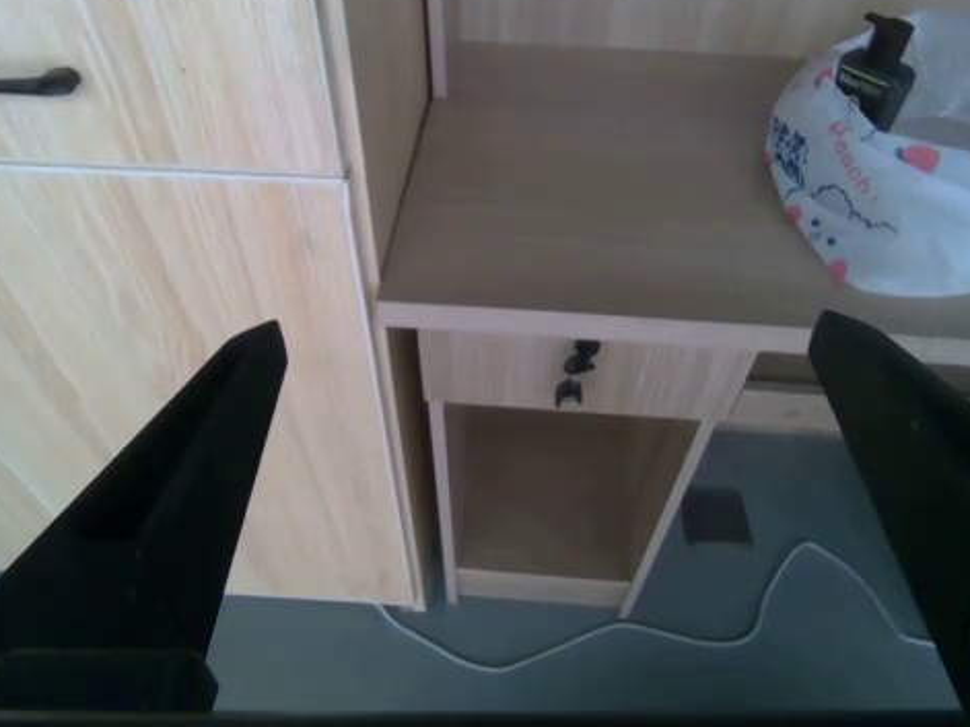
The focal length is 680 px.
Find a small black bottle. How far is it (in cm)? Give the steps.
Location: (878, 77)
Edges: (848, 53), (911, 84)
Span in pixels = sqrt((911 - 848)**2 + (84 - 53)**2) = 70 px
Physical span ~ 5.8 cm
Depth = focal length * physical span / span in pixels = 680 * 5.8 / 70 = 56.3 cm
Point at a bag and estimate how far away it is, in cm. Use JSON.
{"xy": [919, 215], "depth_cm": 49.1}
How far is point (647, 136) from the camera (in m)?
0.660
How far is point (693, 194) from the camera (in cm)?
60.6
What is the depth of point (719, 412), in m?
0.609
